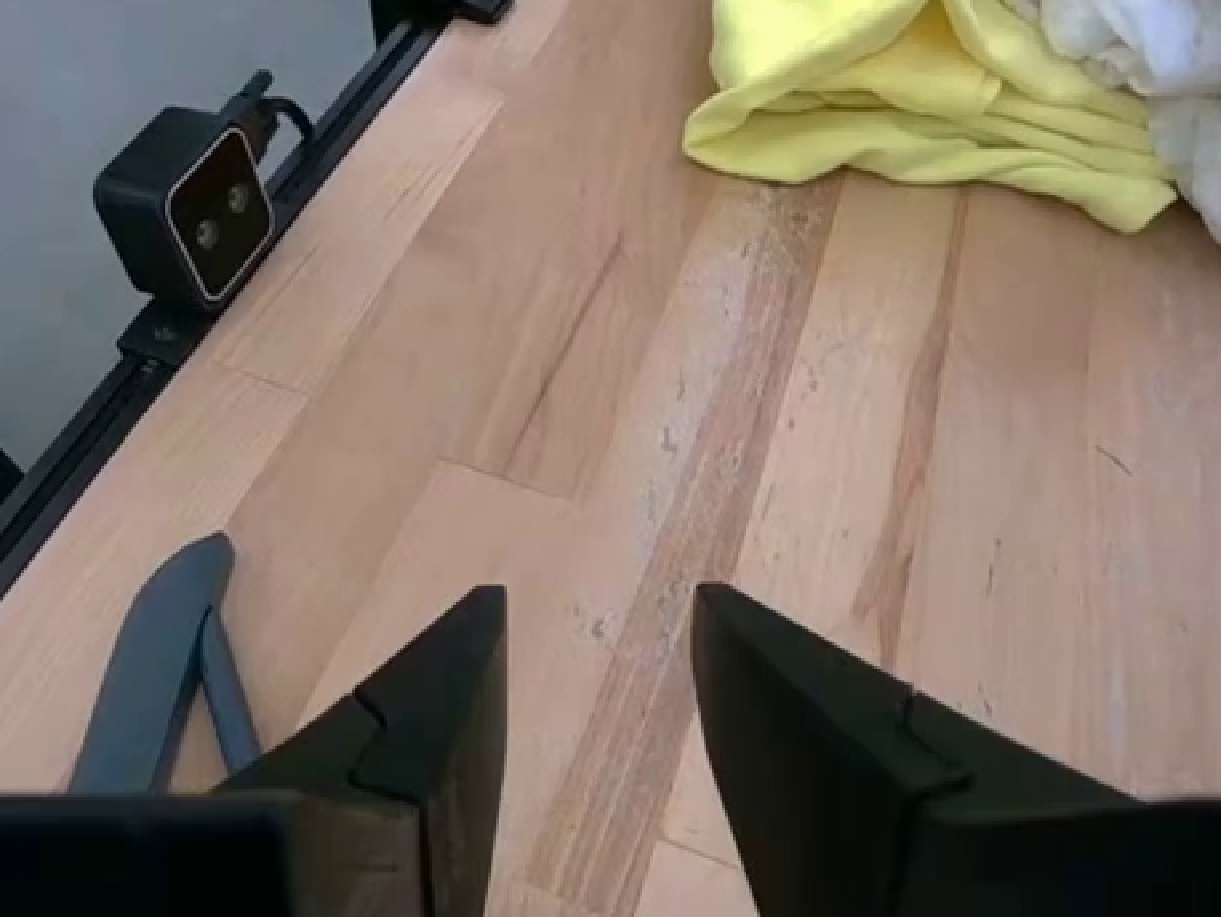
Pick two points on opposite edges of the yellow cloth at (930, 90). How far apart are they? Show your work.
Actual size ≈ 16.4 cm
Endpoints: (712, 59), (1145, 121)
Size in pixels = √((1145 - 712)² + (121 - 59)²) = 437 px
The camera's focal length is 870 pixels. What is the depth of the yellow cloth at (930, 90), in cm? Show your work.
Depth = focal length × actual size / size in pixels = 870 × 16.4 / 437 = 32.6 cm
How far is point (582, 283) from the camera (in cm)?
30.6
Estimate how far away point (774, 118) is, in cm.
33.2
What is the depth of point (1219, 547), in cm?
25.5
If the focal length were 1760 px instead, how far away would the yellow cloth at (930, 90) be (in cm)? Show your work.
Depth = focal length × actual size / size in pixels = 1760 × 16.4 / 437 = 66.1 cm
